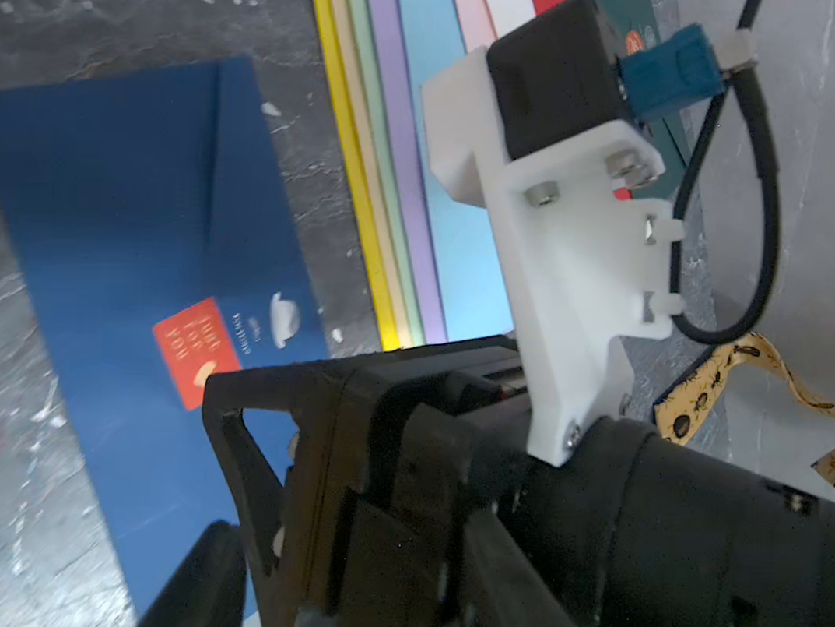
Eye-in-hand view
For the jaws to point directly at the navy envelope, the camera frame direction is up.
Aligning the TCP with the navy envelope requires a shift to the left.
Moving straight along its axis, the tool tip reaches the level of the navy envelope after 13.9 cm.
